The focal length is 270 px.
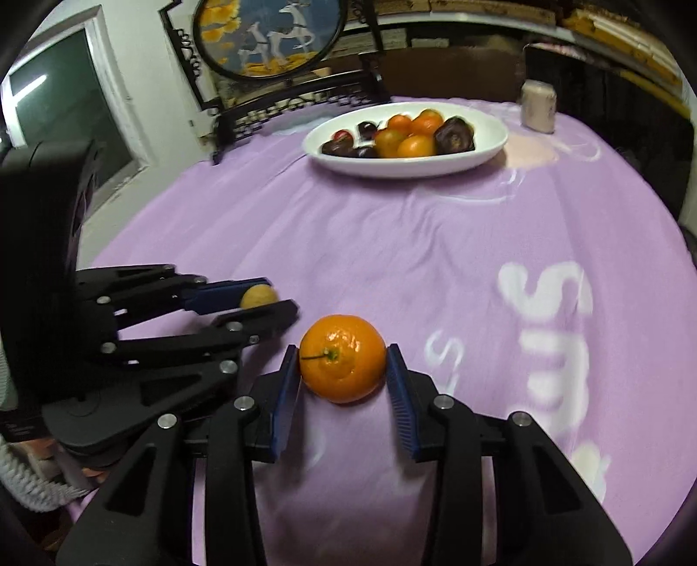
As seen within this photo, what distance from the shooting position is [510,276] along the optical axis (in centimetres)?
15.1

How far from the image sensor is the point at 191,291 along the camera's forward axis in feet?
0.44

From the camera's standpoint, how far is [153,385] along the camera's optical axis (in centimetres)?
7.2

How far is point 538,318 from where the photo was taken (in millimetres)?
127

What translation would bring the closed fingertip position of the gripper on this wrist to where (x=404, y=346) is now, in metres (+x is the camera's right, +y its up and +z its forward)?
(0.031, 0.003, 0.010)

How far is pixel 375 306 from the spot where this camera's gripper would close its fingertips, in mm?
43

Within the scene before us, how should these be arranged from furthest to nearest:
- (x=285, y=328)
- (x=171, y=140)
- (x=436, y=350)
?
(x=171, y=140) > (x=285, y=328) > (x=436, y=350)

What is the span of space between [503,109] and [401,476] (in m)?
0.62

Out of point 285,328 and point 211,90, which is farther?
point 211,90

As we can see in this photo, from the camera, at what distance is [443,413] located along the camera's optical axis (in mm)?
71

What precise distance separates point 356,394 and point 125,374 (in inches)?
3.77

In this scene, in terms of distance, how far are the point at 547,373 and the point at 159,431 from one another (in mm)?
169

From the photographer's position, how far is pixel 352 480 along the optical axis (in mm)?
98

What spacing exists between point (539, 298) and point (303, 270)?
0.536ft

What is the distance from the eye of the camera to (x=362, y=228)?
0.21 meters

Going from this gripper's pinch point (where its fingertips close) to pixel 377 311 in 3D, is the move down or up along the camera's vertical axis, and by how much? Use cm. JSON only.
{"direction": "up", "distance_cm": 2.1}

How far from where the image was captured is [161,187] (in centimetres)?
107.8

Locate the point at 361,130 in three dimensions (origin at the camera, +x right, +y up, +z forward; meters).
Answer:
(0.022, 0.209, 0.319)

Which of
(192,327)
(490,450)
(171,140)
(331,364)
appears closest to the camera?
(490,450)

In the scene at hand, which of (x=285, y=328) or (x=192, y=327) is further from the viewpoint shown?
(x=192, y=327)

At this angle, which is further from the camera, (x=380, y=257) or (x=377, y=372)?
(x=380, y=257)

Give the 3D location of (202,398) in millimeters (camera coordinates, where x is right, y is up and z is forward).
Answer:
(-49, -40, 78)

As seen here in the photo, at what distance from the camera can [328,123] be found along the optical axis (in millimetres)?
348

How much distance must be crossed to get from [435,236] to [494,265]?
0.05m

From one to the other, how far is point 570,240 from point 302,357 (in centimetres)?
21.0

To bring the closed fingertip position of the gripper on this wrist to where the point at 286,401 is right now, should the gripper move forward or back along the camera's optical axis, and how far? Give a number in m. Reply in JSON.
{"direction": "back", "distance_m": 0.040}

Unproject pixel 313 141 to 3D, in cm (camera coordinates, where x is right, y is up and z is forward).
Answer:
(-4.1, 18.6, 31.2)
